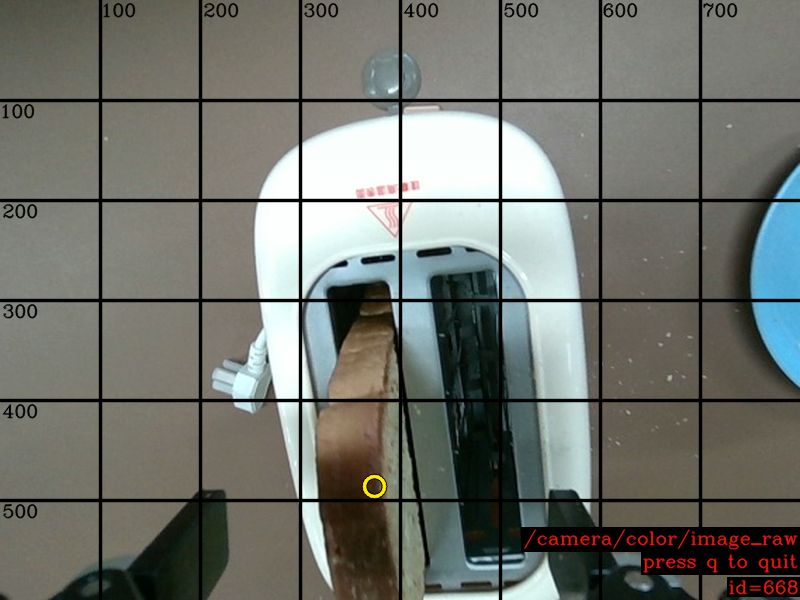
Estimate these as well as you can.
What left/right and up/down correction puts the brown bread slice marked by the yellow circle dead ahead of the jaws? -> 0.3 cm to the left and 0.9 cm up
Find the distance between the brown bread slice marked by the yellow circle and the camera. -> 15.3 cm
